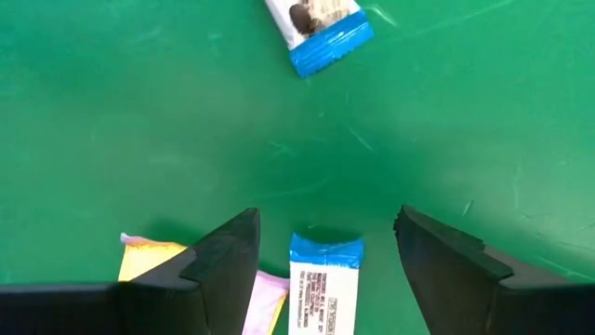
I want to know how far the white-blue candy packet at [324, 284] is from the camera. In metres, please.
Along the camera's viewing axis, the white-blue candy packet at [324, 284] is 0.131 m out.
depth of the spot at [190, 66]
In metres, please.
The spot at [190, 66] appears at a camera distance of 0.130 m.
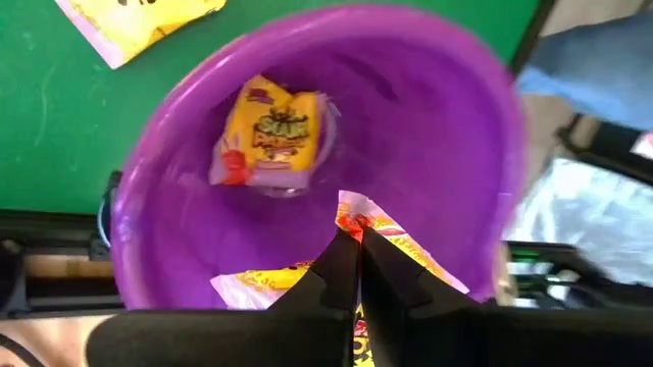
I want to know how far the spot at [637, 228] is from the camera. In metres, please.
Along the camera's viewing axis, the spot at [637, 228] is 1.424 m out.
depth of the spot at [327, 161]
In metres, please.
The spot at [327, 161] appears at a camera distance of 0.246 m.
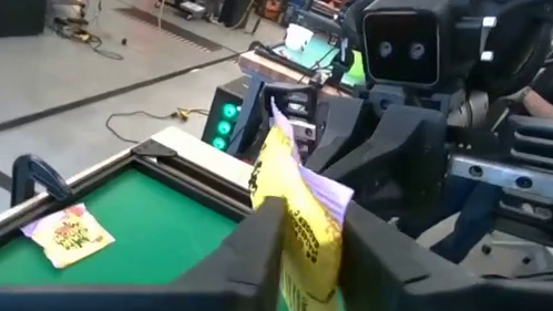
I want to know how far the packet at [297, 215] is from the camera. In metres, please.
Along the camera's viewing axis, the packet at [297, 215] is 0.097 m out.
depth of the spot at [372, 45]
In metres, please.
The spot at [372, 45] appears at a camera distance of 0.208 m.
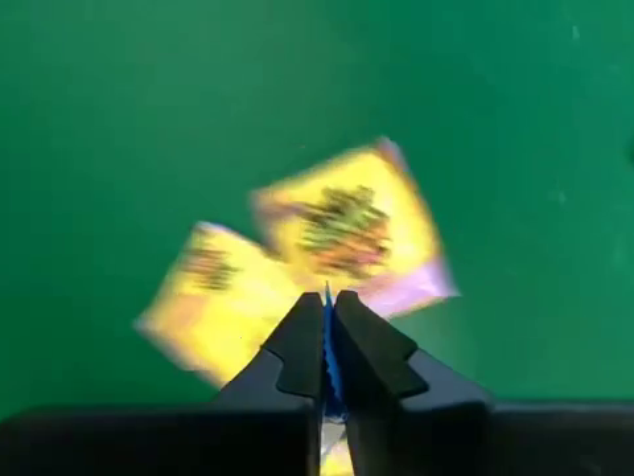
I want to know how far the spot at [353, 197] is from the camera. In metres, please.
Along the camera's viewing axis, the spot at [353, 197] is 0.192 m out.
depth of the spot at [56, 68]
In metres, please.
The spot at [56, 68] appears at a camera distance of 0.200 m.
